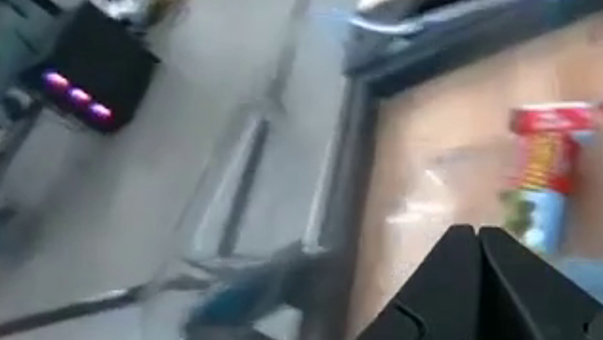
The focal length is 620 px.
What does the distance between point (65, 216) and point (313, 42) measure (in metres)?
1.531

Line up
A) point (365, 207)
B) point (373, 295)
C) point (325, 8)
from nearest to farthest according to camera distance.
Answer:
point (373, 295), point (365, 207), point (325, 8)

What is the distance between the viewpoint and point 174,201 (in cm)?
259.8

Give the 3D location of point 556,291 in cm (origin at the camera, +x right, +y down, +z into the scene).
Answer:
(3.2, 1.6, 7.4)

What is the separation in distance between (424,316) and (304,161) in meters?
2.050

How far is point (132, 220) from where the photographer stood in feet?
9.011

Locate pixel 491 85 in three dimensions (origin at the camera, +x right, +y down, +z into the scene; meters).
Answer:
(0.112, -0.050, 0.351)

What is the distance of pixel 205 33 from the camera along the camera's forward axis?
3.515 m

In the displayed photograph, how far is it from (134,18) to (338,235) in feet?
12.846

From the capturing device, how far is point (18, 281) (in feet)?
10.322

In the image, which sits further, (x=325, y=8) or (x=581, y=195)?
(x=325, y=8)

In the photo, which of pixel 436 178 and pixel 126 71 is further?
pixel 126 71

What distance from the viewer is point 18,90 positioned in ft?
11.116

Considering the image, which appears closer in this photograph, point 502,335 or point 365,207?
point 502,335

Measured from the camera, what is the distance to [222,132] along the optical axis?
266.9 centimetres

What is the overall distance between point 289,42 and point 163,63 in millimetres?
1148

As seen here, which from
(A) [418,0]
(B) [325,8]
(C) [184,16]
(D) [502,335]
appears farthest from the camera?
(C) [184,16]

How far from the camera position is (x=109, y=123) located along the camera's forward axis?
342.3 cm

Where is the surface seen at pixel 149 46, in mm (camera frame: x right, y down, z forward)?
(-896, -753, 4000)

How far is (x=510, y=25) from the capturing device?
360 mm

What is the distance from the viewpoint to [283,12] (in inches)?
117.85

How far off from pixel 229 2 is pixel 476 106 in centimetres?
334.5

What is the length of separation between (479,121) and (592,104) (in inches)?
2.66
